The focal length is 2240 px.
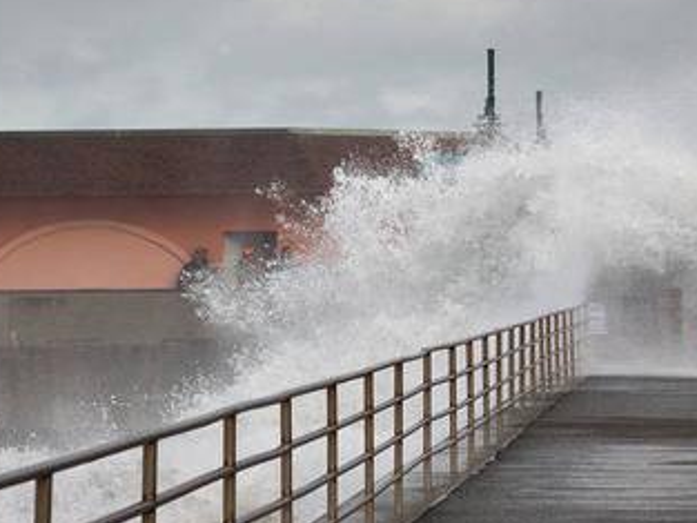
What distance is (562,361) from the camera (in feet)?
107

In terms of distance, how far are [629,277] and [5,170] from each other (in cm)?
1617

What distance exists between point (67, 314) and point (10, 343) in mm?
1419

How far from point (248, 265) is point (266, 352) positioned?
5344 millimetres

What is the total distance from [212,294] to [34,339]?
4.19 meters

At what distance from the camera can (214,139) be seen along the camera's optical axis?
56415mm

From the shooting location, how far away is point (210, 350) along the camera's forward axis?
4942 cm

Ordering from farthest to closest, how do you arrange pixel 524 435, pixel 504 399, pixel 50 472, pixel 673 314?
pixel 673 314 > pixel 504 399 > pixel 524 435 > pixel 50 472

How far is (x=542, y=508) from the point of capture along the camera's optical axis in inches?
632

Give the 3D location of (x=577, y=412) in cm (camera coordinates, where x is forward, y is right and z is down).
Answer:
(2603, 267, 176)

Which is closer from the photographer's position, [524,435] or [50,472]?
[50,472]

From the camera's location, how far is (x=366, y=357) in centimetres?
4416

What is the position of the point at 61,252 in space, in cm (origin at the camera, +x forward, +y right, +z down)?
(5612, -709, -22)

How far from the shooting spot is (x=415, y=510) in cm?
1568

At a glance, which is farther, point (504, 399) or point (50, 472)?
point (504, 399)

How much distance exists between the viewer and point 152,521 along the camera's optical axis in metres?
8.40

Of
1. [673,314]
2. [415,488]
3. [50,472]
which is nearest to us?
[50,472]

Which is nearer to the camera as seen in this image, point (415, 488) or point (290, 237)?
point (415, 488)

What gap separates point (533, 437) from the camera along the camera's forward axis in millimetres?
22530

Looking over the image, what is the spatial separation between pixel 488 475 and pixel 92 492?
1128cm

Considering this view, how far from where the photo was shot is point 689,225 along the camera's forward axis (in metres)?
49.8

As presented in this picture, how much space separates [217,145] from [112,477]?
26.9 metres

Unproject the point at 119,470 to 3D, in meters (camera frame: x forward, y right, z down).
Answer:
(30.92, -3.13, 2.86)
